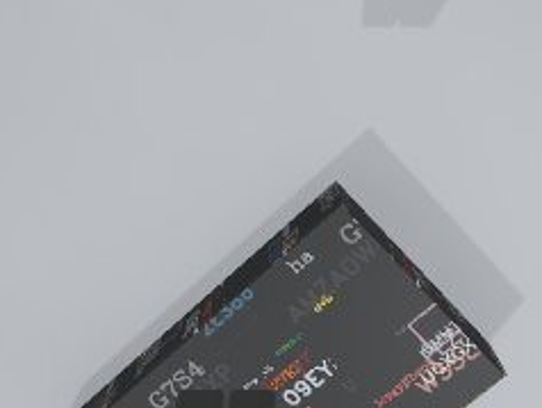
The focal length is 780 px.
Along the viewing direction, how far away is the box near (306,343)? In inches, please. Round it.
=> 8in
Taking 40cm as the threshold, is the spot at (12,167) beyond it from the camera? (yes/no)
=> No
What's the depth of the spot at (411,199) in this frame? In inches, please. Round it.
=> 9in
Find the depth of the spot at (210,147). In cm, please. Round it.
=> 22cm
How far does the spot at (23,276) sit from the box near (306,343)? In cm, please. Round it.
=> 9cm
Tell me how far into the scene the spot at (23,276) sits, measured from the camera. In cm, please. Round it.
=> 23cm
